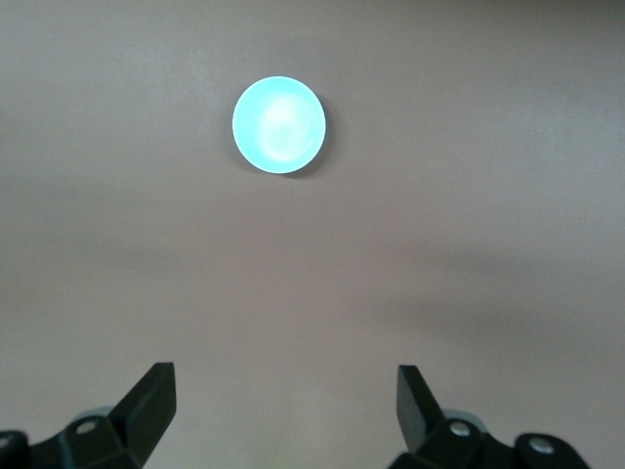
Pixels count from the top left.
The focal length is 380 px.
How far forward, along the gripper's axis, is the blue bowl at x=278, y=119 from the tips of the jaws?
[a] 374mm
[b] 781mm
[c] 1628mm
Answer:
a
Vertically, in the tool's frame, how far is it from the tool tip's line to the blue bowl?
[a] up 176mm
[b] down 176mm
Answer:
a
Give the horizontal offset in the image from the fingertips to the blue bowl.
[a] left 35mm
[b] right 35mm
Answer:
a
